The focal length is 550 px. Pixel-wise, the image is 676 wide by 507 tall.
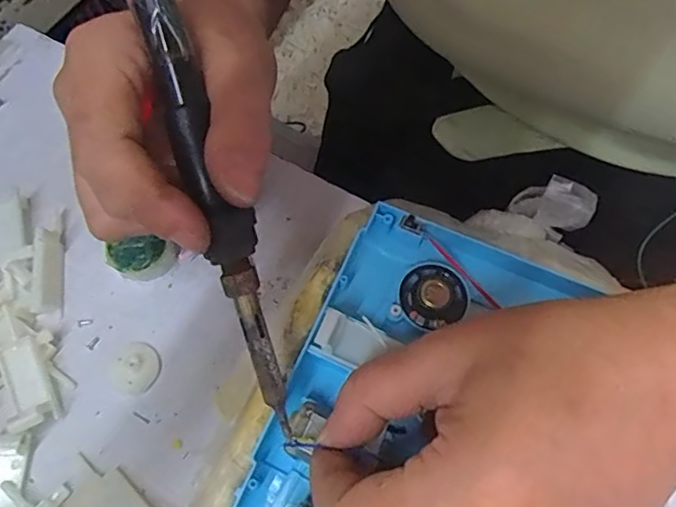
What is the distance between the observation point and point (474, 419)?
0.15 m

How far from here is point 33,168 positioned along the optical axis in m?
0.31

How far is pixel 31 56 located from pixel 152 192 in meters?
0.25

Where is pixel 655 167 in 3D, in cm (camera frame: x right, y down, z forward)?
(17.0, -4.7, 29.7)

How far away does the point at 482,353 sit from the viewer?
16.5 centimetres

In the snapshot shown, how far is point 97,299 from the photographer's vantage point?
10.87 inches

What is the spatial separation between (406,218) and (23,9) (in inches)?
12.34

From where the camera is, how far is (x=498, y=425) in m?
0.14

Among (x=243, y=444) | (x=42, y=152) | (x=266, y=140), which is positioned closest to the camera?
(x=266, y=140)

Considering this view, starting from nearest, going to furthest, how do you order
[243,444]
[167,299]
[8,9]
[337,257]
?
[243,444] → [337,257] → [167,299] → [8,9]

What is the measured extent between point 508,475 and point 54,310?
22.9 centimetres

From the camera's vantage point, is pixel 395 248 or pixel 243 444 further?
pixel 395 248

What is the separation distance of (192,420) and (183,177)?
126mm

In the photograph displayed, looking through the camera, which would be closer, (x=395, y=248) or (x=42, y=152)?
(x=395, y=248)

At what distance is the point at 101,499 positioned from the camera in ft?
0.77

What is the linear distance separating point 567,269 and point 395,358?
0.351 ft

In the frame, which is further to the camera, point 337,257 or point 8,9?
point 8,9

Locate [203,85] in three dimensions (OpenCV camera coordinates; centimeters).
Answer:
(-4.6, -5.7, 18.1)

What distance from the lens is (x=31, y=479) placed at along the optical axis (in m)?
0.24

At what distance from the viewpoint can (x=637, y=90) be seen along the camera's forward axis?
0.22 m

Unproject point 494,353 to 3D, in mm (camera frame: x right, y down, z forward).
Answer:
(45, 28, 163)

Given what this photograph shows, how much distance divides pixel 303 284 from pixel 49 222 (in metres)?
0.15

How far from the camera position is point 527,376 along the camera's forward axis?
15.3 cm
